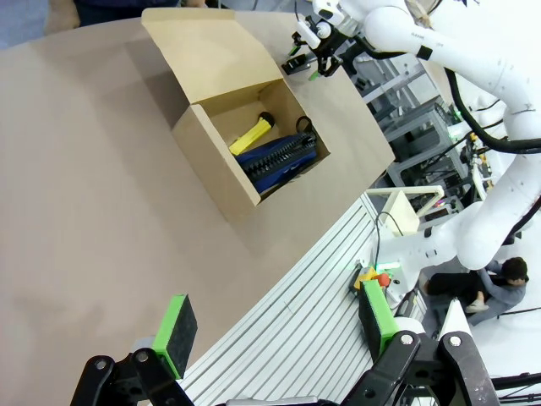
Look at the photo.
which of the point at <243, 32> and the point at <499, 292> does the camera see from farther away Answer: the point at <499, 292>
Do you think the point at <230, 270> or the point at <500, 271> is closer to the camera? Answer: the point at <230, 270>
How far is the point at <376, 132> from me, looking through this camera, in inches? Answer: ~37.1in
